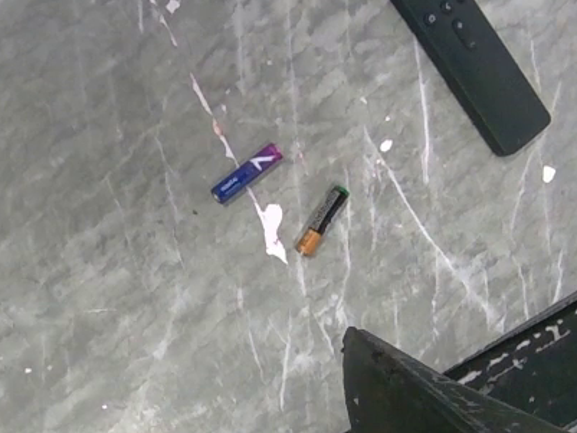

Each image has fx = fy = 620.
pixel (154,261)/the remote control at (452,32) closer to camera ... Pixel (154,261).
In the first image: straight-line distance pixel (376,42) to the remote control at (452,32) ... 4.2 centimetres.
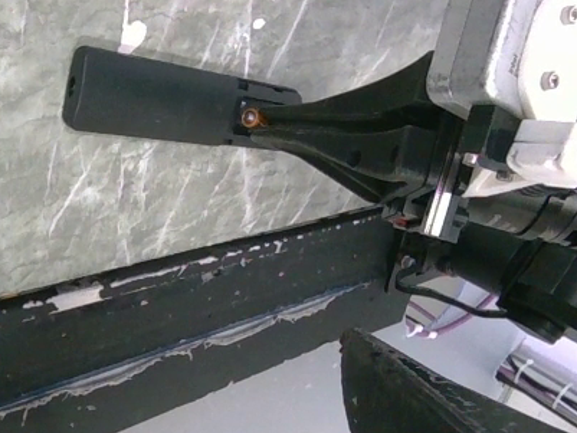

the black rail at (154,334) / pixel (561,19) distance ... 28.2 centimetres.
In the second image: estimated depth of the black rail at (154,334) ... 38.8 centimetres.
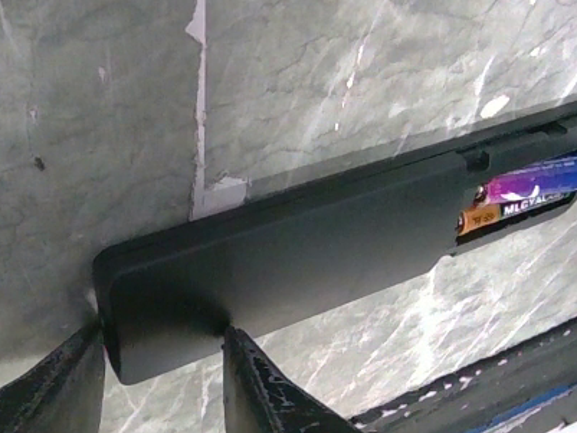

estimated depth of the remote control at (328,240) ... 15.2 centimetres.
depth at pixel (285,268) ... 14.9 centimetres.
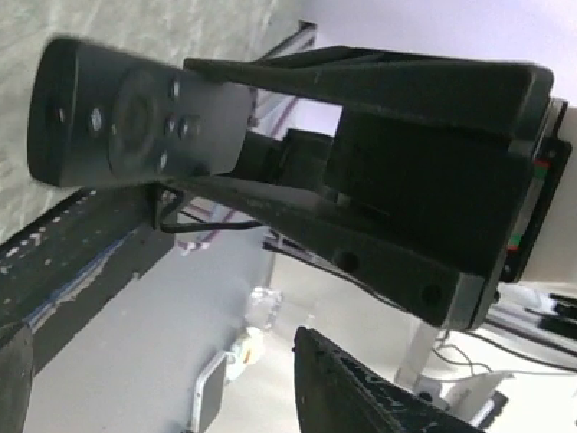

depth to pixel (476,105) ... 20.7 centimetres.
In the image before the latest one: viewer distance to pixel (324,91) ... 13.7 centimetres.
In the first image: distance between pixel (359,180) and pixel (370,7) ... 9.9 centimetres.
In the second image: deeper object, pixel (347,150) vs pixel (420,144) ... Pixel (347,150).
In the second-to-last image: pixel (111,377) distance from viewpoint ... 15.6 centimetres.
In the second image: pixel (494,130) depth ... 21.0 centimetres.
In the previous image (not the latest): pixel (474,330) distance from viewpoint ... 25.7 centimetres.
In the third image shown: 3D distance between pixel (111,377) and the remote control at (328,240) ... 6.6 centimetres.
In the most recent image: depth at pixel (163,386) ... 71.1 centimetres.
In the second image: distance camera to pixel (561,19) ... 20.4 centimetres.
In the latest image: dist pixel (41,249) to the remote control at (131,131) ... 23.6 centimetres.
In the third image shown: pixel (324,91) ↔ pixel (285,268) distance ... 4.1 centimetres.
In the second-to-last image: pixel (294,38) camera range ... 12.5 centimetres.
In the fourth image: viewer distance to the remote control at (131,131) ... 18.2 centimetres.
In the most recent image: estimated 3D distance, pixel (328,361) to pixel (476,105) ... 11.9 centimetres.
